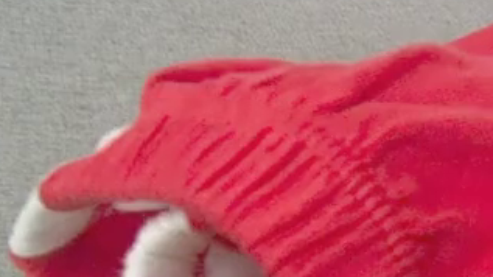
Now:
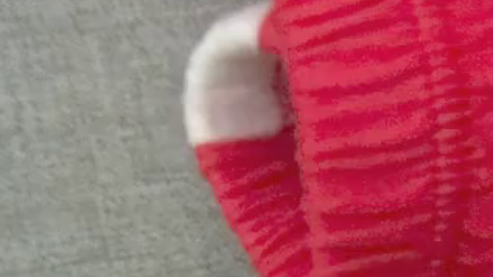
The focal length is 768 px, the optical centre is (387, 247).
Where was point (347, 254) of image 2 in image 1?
moved
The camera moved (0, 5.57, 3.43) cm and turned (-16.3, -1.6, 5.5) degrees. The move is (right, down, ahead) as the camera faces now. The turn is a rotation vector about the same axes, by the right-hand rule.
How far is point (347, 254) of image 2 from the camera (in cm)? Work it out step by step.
Same point in image 1: it moved, so can't triangulate
Depth: about 8.2 cm
